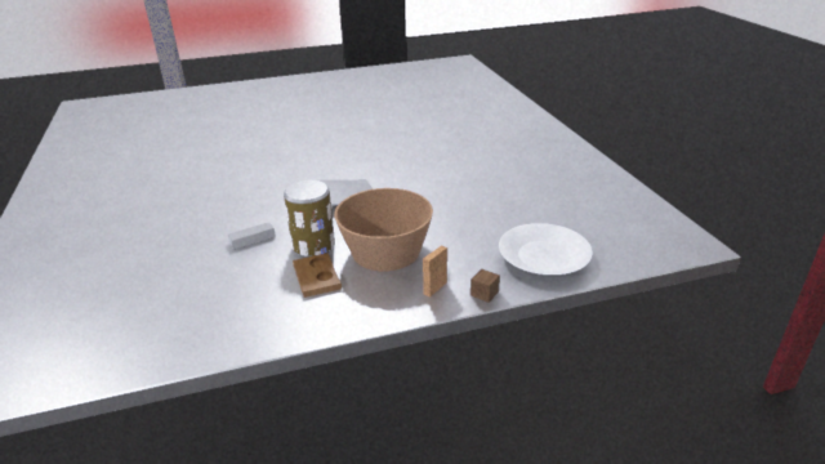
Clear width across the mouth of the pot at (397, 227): 15.1 centimeters
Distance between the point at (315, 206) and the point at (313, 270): 10.0 centimeters
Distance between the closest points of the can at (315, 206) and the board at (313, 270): 0.8 centimeters
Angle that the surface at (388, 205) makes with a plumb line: 16 degrees
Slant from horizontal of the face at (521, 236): 27 degrees
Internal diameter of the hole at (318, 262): 3.0 centimeters
